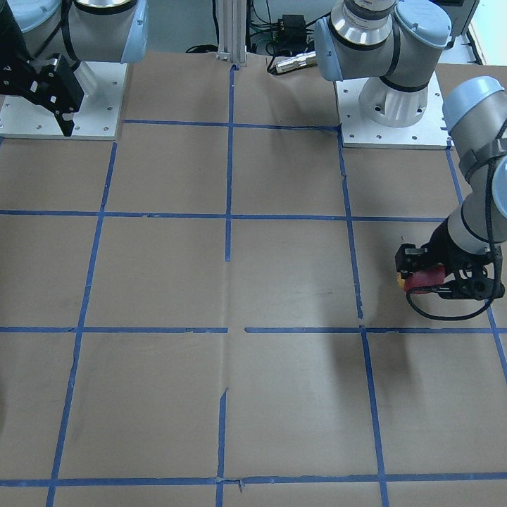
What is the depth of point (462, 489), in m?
0.743
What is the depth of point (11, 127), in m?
1.042
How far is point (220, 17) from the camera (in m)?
1.092
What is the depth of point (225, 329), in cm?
85.1
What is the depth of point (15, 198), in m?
0.968
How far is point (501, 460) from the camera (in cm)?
76.4
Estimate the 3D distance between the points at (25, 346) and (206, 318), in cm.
30.4
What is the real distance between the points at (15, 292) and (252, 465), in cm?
50.8
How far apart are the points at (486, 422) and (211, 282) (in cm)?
52.0
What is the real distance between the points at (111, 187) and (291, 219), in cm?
36.9
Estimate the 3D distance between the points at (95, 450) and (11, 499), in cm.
12.7
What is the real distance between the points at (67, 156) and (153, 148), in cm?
18.0
